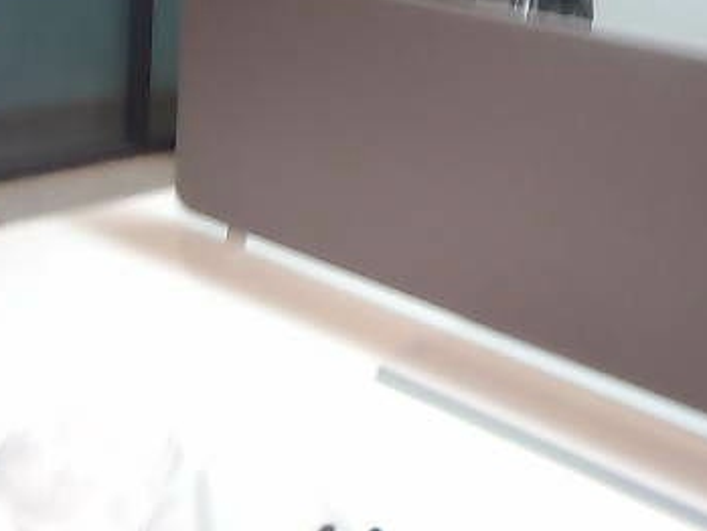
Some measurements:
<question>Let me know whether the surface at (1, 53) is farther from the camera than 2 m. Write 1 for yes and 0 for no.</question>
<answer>1</answer>
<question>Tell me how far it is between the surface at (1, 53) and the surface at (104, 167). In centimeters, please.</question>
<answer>About 58.9 cm apart.</answer>
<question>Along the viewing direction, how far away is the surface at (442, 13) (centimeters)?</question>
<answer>It's roughly 86.4 cm from the lens.</answer>
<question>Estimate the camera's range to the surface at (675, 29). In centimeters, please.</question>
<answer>Roughly 235.9 cm from the viewpoint.</answer>
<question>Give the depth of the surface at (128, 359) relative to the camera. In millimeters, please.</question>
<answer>Depth: 863 mm.</answer>
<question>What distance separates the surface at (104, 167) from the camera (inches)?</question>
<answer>Approximately 147.0 in.</answer>
